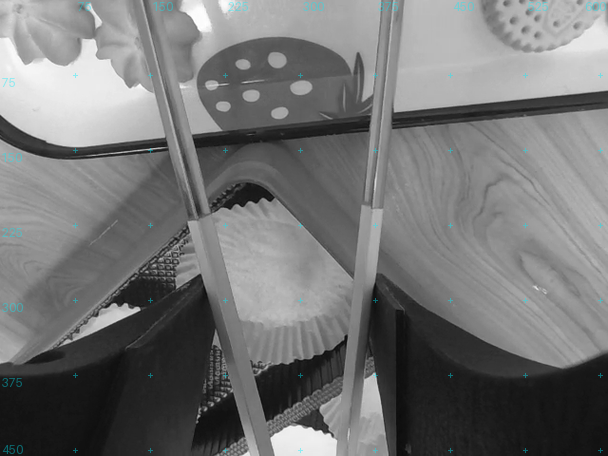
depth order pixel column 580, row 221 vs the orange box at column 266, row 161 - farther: Pixel column 580, row 221
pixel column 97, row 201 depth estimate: 8 inches
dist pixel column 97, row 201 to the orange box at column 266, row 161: 4 inches
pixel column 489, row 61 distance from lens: 7 inches
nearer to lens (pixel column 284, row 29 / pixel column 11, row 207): Pixel column 284, row 29
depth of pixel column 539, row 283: 9 inches
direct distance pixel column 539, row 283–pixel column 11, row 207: 11 inches
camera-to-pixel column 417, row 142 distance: 8 inches
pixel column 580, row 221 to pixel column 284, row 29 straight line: 7 inches
